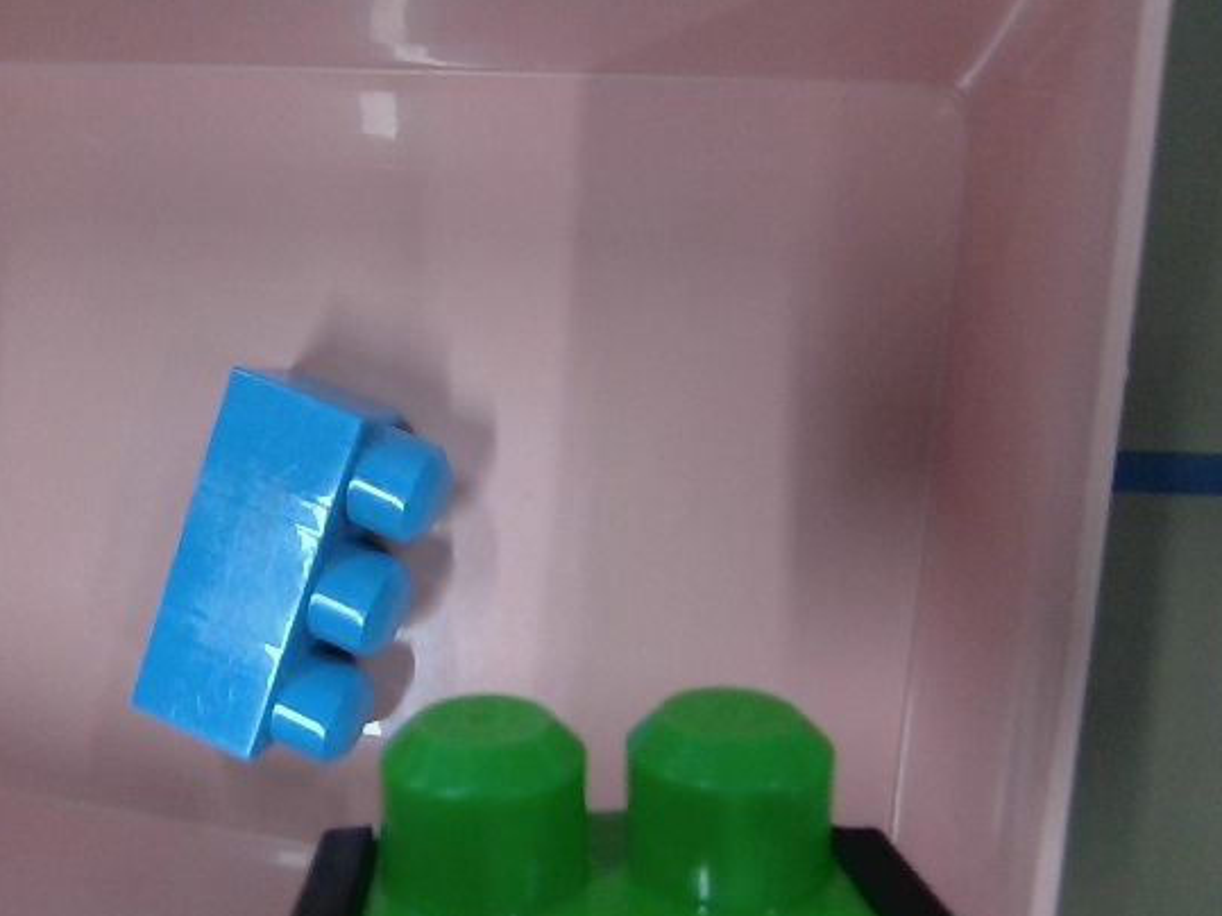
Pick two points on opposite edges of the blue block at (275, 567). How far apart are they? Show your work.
Real size ≈ 6.0 cm
Edges: (182, 536), (404, 610)
Apparent size = sqrt((404 - 182)^2 + (610 - 536)^2) = 234 px
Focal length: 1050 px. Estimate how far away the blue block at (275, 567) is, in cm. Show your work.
Distance = focal length * real size / apparent size = 1050 * 6.0 / 234 = 26.9 cm
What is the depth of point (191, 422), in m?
0.31
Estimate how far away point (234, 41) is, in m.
0.28
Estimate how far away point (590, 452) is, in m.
0.28
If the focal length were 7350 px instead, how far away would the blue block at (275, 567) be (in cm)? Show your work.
Distance = focal length * real size / apparent size = 7350 * 6.0 / 234 = 188.5 cm
